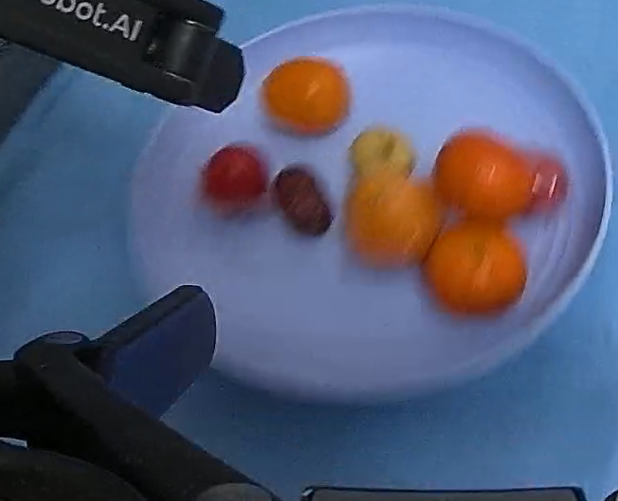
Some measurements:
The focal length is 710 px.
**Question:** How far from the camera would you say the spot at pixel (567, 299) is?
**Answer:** 0.235 metres

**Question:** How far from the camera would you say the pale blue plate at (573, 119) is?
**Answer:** 0.280 metres

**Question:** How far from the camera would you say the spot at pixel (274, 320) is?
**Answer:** 0.279 metres

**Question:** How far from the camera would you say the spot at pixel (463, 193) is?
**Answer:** 0.251 metres

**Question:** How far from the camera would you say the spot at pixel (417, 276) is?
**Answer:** 0.274 metres

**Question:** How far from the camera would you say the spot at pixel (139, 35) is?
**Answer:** 0.119 metres

